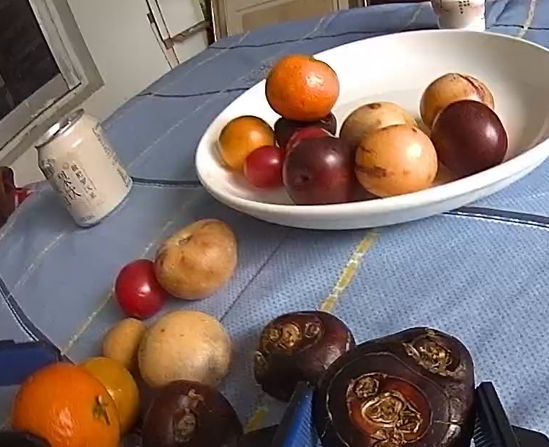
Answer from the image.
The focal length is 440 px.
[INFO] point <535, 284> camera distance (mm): 162
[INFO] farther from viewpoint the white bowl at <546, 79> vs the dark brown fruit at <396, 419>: white bowl
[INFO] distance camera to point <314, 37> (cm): 58.4
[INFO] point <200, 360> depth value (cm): 17.8
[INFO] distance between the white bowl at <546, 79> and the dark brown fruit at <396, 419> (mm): 262
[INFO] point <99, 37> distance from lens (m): 1.373
